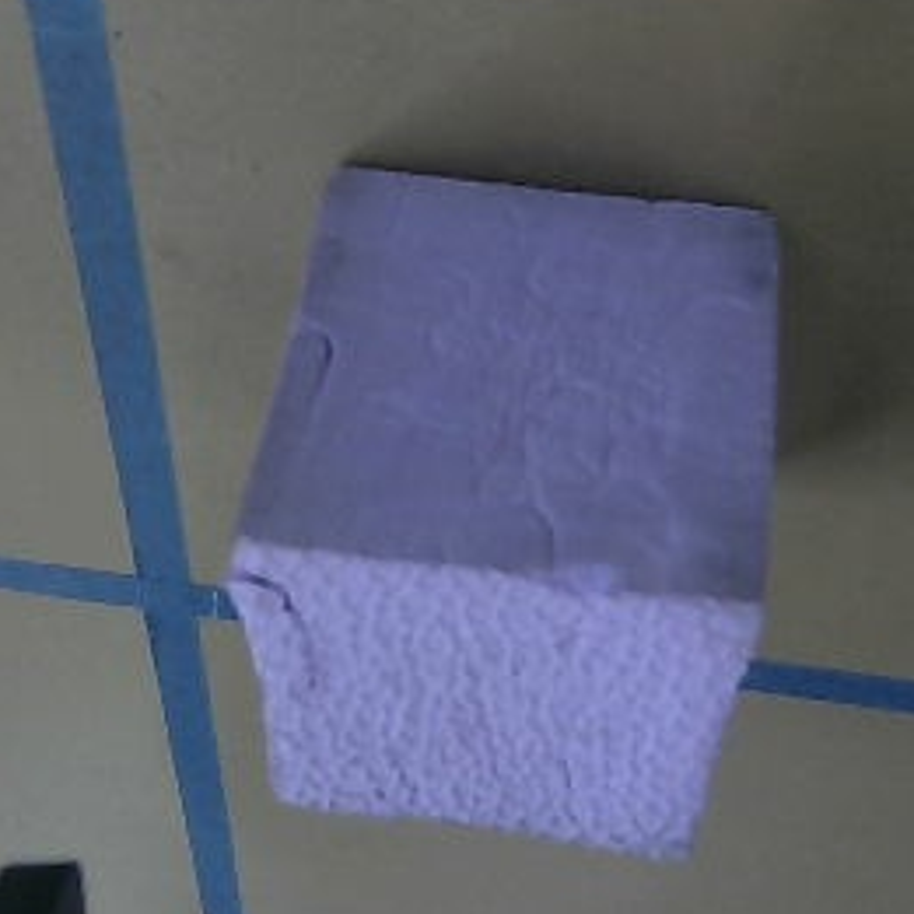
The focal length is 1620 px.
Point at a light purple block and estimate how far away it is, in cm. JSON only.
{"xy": [499, 562], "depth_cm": 16.8}
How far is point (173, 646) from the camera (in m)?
0.307
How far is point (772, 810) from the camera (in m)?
0.319
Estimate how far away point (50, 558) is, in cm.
29.2
